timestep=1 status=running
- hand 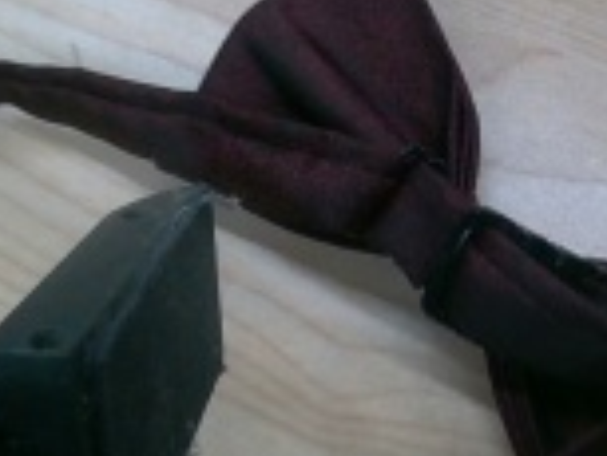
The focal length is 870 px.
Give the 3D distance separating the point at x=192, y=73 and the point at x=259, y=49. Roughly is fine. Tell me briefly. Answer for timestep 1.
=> Close to 28 millimeters.
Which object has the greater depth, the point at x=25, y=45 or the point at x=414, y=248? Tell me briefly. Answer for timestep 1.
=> The point at x=25, y=45 sits farther back.
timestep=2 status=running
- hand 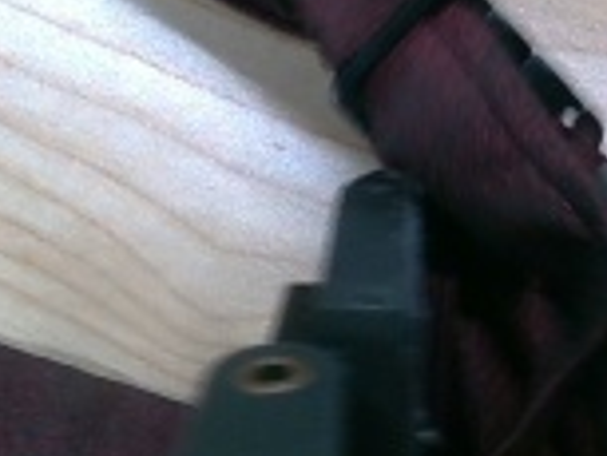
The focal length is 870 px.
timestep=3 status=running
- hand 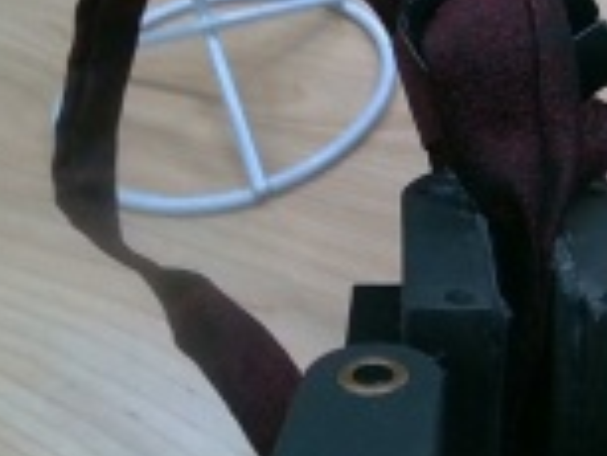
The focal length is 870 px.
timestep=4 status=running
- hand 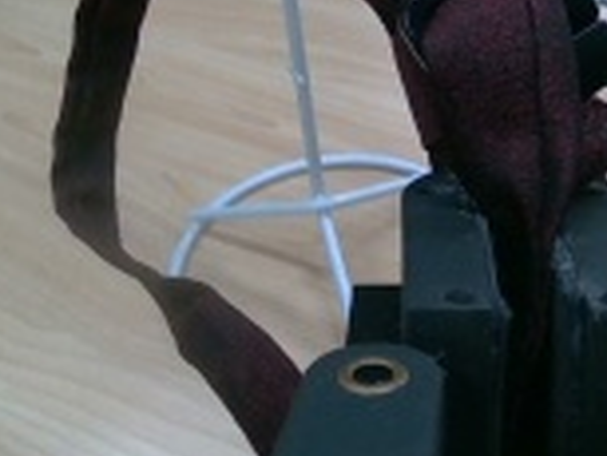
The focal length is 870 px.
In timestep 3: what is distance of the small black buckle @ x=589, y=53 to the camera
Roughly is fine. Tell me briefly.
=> Approximately 90 millimeters.
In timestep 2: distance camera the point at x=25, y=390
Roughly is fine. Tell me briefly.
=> It's 99 millimeters away.
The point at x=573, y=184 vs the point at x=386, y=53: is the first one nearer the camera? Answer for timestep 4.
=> Yep.
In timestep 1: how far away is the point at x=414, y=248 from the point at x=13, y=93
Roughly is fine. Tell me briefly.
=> Looks like 90 millimeters.
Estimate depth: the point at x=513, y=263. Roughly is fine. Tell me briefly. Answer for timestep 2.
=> Roughly 91 millimeters.
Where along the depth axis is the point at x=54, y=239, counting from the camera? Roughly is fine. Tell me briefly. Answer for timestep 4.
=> Its depth is about 406 millimeters.
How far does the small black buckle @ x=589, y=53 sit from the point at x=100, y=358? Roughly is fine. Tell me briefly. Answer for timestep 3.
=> Somewhere around 215 millimeters.
